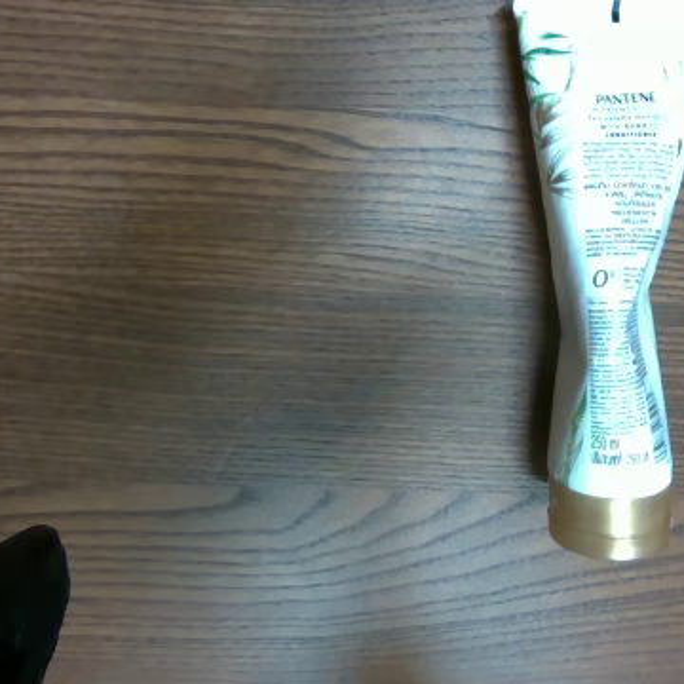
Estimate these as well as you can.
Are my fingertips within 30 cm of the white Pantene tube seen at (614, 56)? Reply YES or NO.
YES.
